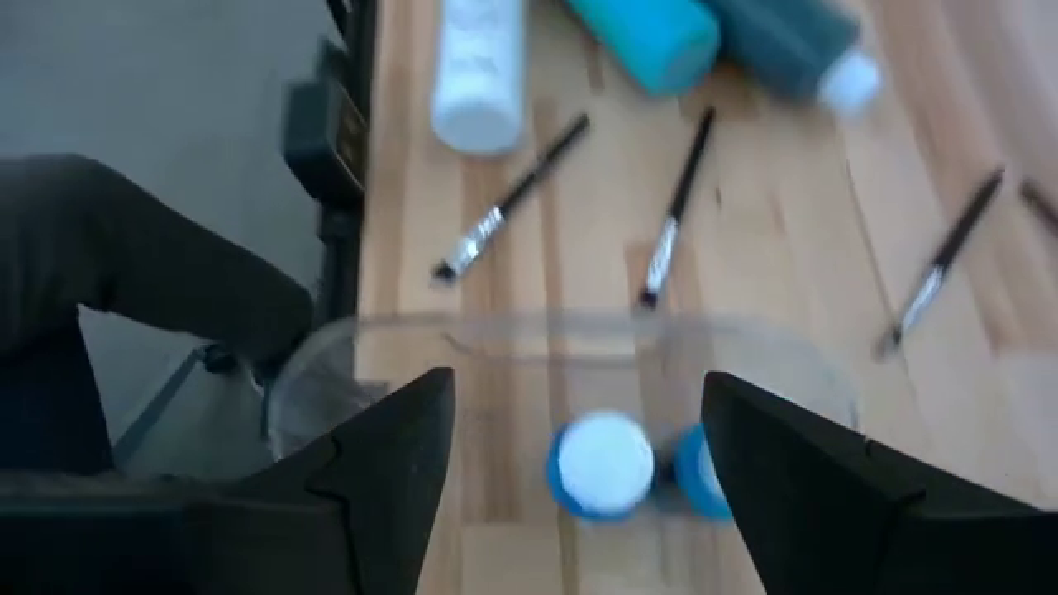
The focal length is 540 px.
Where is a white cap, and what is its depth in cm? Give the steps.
Position in the image: (604, 448)
Edge pixels: (605, 412), (605, 513)
Size in the image = 513 - 412 = 101 px
True size: about 2.8 cm
Distance = focal length * true size / size in the image = 540 * 2.8 / 101 = 15.0 cm
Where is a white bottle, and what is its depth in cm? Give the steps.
Position in the image: (480, 83)
Edge pixels: (437, 77), (524, 77)
Size in the image = 524 - 437 = 87 px
True size: about 4.6 cm
Distance = focal length * true size / size in the image = 540 * 4.6 / 87 = 28.6 cm
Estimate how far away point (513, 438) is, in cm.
25.6
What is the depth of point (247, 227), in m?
1.234
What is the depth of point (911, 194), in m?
0.297
